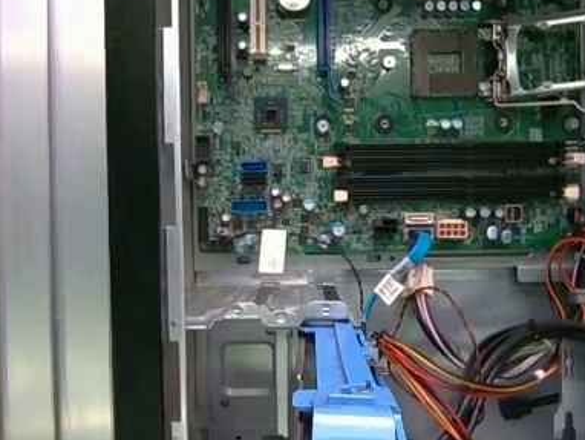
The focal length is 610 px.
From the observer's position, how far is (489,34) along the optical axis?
15.02 inches

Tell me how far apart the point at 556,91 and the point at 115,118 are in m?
0.270

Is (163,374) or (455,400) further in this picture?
(455,400)

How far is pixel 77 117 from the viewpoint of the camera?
0.401 metres

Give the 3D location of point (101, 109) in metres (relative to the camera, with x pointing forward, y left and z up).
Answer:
(0.401, 0.125, 0.072)

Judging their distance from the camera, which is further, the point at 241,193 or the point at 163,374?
the point at 241,193

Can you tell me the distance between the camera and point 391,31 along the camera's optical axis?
38.4 centimetres

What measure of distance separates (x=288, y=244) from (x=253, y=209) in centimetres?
3.2

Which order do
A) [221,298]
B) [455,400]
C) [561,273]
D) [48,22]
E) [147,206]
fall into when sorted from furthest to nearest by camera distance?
[48,22]
[561,273]
[455,400]
[221,298]
[147,206]

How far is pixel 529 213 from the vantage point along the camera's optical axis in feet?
1.259

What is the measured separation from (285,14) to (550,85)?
6.69 inches

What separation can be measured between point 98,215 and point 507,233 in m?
0.265

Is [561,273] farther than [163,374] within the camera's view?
Yes

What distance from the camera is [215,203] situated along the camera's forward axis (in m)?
0.386

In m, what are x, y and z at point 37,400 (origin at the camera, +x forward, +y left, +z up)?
(0.406, 0.171, -0.122)

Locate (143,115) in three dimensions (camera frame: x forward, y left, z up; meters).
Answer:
(0.230, 0.056, 0.039)

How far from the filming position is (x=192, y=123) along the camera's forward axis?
0.386 m

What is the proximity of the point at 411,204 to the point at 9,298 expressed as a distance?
0.892 feet

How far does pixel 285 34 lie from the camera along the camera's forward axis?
1.264ft

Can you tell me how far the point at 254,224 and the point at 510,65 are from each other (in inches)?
7.42

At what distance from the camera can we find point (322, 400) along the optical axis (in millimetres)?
142

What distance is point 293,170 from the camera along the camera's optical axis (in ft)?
1.266

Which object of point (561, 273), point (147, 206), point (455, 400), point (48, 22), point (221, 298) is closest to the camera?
point (147, 206)
